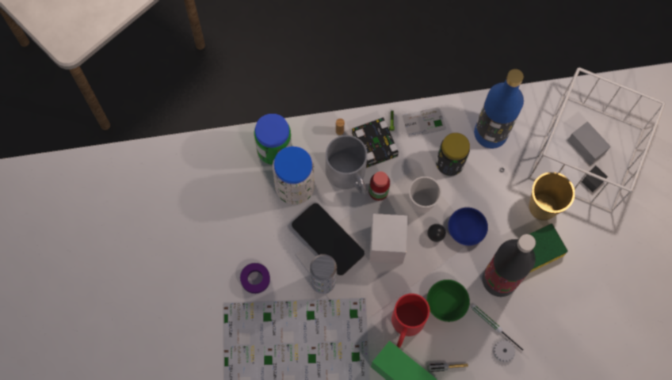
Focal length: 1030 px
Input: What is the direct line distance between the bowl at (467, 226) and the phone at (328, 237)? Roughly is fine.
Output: The direct distance between the bowl at (467, 226) and the phone at (328, 237) works out to 1 foot.
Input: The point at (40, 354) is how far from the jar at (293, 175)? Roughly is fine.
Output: distance from the jar at (293, 175) to the point at (40, 354) is roughly 2 feet
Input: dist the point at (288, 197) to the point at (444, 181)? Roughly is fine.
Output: The distance separating the point at (288, 197) and the point at (444, 181) is roughly 1 foot.
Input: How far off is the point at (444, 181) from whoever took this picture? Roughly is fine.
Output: Measured from the camera, the point at (444, 181) is 7 feet away.
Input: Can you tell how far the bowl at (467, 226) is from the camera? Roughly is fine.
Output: Along the camera's viewing axis, the bowl at (467, 226) is 7 feet out.
